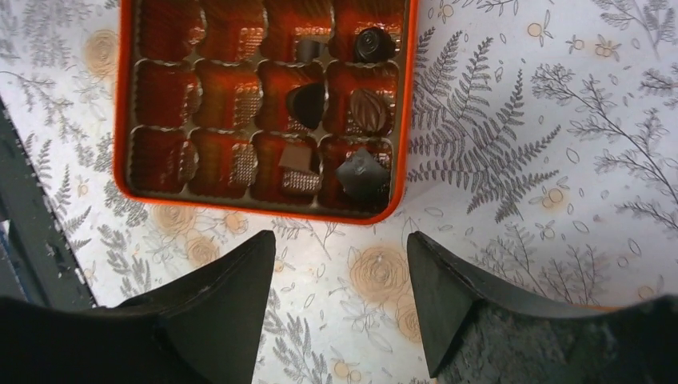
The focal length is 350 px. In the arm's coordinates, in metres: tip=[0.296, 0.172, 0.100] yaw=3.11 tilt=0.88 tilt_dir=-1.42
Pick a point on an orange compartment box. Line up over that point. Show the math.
Orange compartment box: at (265, 90)
Where the gripper would land: (356, 228)
Gap right in the picture ≈ -0.062 m
Gap up in the picture ≈ 0.084 m
Picture right, in the arm's axes = (cos(yaw), sin(yaw)) = (cos(3.11), sin(3.11)) = (-1.000, 0.032)
Picture up, in the arm's axes = (-sin(yaw), cos(yaw)) = (-0.032, -1.000)
Move = gap right · picture right + gap up · picture up = -0.062 · (-1.000, 0.032) + 0.084 · (-0.032, -1.000) = (0.059, -0.086) m
New position = tip + move = (0.296, 0.172) + (0.059, -0.086) = (0.355, 0.086) m
Length of the move = √(0.059² + (-0.086)²) = 0.104 m
Lined up to begin with (within 0.02 m)? 0.104 ≥ 0.02, so no
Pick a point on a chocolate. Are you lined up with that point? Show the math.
Chocolate: at (365, 102)
Where the gripper would land: (356, 228)
Gap right in the picture ≈ 0.000 m
Gap up in the picture ≈ 0.078 m
Picture right, in the arm's axes = (cos(yaw), sin(yaw)) = (cos(3.11), sin(3.11)) = (-1.000, 0.032)
Picture up, in the arm's axes = (-sin(yaw), cos(yaw)) = (-0.032, -1.000)
Move = gap right · picture right + gap up · picture up = 0.000 · (-1.000, 0.032) + 0.078 · (-0.032, -1.000) = (-0.002, -0.078) m
New position = tip + move = (0.296, 0.172) + (-0.002, -0.078) = (0.294, 0.094) m
Length of the move = √((-0.002)² + (-0.078)²) = 0.078 m
Lined up (within 0.02 m)? 0.078 ≥ 0.02, so no
